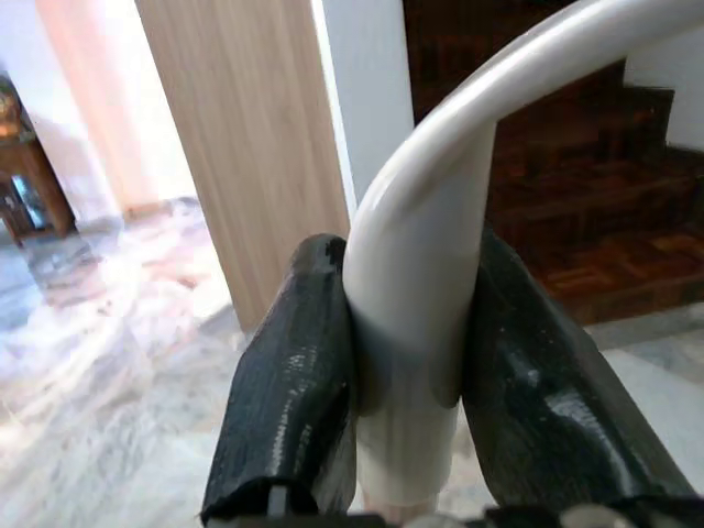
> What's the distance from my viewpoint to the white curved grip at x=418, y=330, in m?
0.066m
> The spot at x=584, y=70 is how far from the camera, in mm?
79mm
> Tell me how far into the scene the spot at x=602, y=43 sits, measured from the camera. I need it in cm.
7.3cm
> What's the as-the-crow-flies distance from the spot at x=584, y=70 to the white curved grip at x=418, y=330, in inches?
2.2in
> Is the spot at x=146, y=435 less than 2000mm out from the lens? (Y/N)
Y
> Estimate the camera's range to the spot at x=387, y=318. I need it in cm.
6.6cm
